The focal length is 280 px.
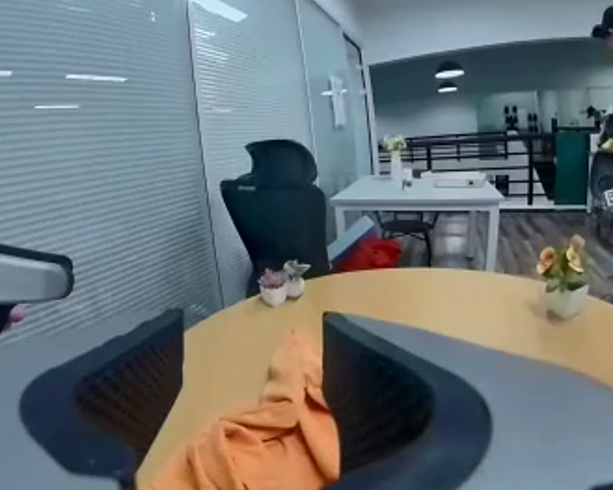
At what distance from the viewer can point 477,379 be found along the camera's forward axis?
2.78 inches

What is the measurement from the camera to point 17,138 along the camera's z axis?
0.44 meters

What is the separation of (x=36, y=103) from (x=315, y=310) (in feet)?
2.97

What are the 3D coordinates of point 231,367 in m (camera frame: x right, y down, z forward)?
(-0.128, 0.229, 0.500)

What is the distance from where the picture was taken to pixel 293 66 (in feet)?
5.31

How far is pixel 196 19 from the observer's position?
864 millimetres

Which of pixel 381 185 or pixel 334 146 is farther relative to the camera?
pixel 334 146

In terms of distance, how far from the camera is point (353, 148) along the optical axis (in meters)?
2.82

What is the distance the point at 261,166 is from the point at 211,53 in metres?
0.58

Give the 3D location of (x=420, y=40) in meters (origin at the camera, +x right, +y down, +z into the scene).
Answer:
(1.554, -2.451, 2.889)

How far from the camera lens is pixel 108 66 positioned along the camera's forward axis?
0.61 meters

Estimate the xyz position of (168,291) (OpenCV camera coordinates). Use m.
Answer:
(-0.508, 0.193, 0.990)

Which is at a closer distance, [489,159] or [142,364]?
[142,364]

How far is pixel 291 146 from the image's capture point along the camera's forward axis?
92.4 cm

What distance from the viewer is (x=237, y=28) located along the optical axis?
1.09 m

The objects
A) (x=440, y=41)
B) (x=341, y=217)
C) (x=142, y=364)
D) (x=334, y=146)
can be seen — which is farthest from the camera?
(x=440, y=41)

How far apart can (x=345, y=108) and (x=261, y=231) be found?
2.04m

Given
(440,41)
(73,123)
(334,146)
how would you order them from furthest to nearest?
(440,41)
(334,146)
(73,123)

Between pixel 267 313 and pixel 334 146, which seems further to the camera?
pixel 334 146

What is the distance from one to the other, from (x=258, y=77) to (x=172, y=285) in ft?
3.69

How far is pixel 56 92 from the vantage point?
499 millimetres

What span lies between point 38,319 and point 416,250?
107.70 inches

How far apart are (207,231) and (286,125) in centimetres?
87.0
